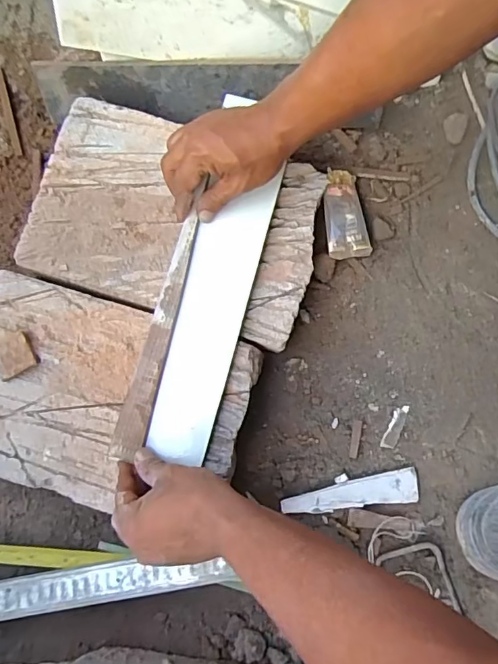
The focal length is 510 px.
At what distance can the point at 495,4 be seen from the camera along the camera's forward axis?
32.0cm

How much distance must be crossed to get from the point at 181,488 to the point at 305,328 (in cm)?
25.7

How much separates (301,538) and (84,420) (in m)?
0.254

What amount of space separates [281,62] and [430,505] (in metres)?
0.518

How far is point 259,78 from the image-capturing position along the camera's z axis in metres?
0.565

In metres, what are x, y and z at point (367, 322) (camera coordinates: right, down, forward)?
(0.137, -0.011, 0.585)

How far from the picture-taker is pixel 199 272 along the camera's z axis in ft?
1.689

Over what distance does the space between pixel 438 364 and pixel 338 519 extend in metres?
0.203

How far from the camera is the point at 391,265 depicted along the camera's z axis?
0.596 m

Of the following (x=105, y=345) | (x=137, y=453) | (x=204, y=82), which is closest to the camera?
(x=137, y=453)

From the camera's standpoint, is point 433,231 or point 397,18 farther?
point 433,231

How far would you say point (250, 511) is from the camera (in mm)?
379

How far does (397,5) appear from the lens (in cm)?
33.9

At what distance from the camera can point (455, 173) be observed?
0.612 metres

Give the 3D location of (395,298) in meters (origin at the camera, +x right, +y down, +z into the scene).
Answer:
(0.172, -0.039, 0.591)

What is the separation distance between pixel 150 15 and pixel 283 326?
1.140 ft

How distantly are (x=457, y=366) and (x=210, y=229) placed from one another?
0.313 metres

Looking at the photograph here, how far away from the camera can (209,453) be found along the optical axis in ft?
1.601

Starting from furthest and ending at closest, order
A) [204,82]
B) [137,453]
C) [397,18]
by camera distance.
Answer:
[204,82]
[137,453]
[397,18]

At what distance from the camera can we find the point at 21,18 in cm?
62.6

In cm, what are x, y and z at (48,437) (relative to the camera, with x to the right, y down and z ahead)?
(-19.6, 10.3, 49.3)

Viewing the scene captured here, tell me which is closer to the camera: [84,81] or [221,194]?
[221,194]

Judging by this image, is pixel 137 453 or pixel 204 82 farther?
pixel 204 82
